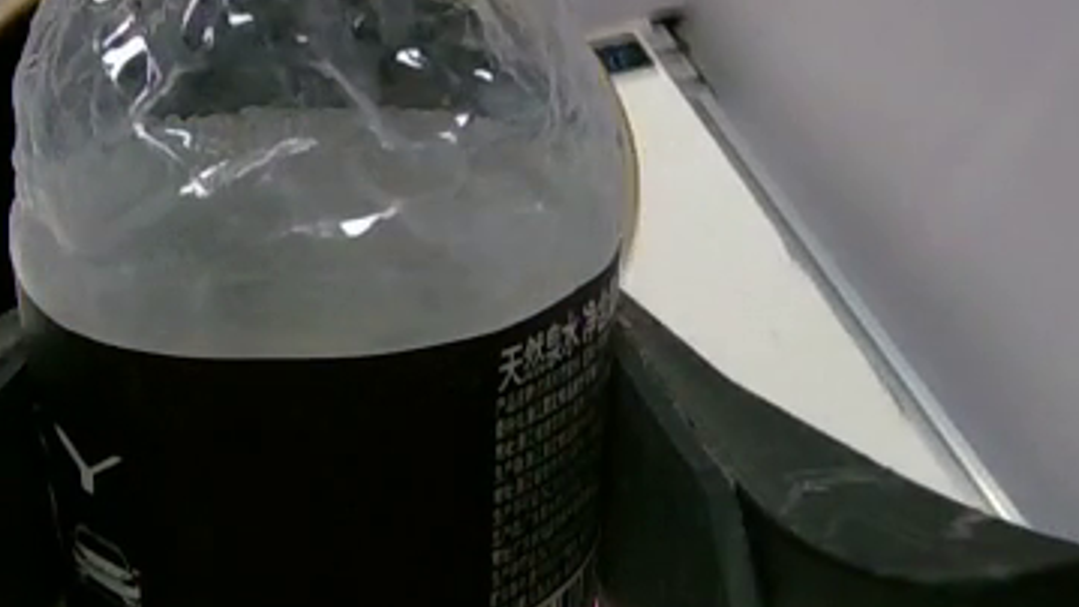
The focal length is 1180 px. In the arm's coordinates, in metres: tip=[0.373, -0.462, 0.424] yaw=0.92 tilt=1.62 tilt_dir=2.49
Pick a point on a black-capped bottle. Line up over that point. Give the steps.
Black-capped bottle: at (317, 347)
Where the gripper would land: (340, 309)
Error right in the picture ≈ -0.005 m
Error up in the picture ≈ -0.034 m
Picture right, in the arm's axes = (cos(yaw), sin(yaw)) = (cos(0.92), sin(0.92)) = (0.606, 0.796)
Picture up, in the arm's axes = (-sin(yaw), cos(yaw)) = (-0.796, 0.606)
Move = error right × picture right + error up × picture up = -0.005 × (0.606, 0.796) + (-0.034) × (-0.796, 0.606) = (0.024, -0.025) m
Goal = tip + move = (0.373, -0.462) + (0.024, -0.025) = (0.397, -0.487) m
Distance to move = √(0.024² + (-0.025)²) = 0.035 m
Lined up before moving (within 0.02 m)? 0.035 ≥ 0.02, so no
